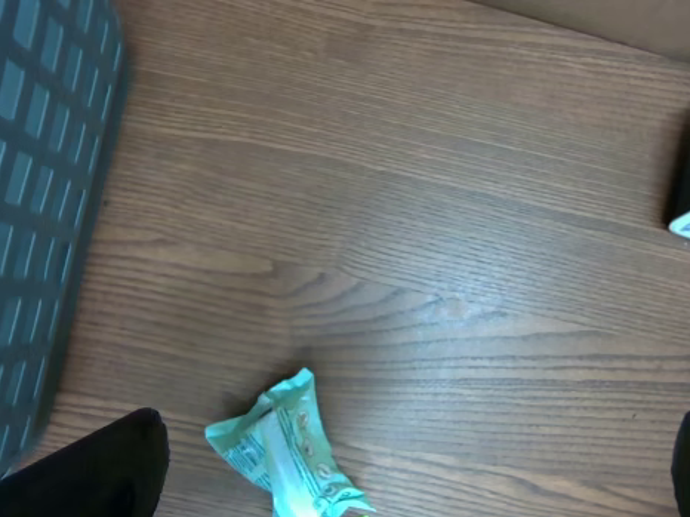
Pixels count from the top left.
How far does the arm still need to advance before the fingertips are even with the green packet seen at (271,443)? Roughly is fine.
Answer:
~159 mm.
Identify whether the green packet seen at (271,443) is left or right of the gripper in the image.
Answer:
Left.
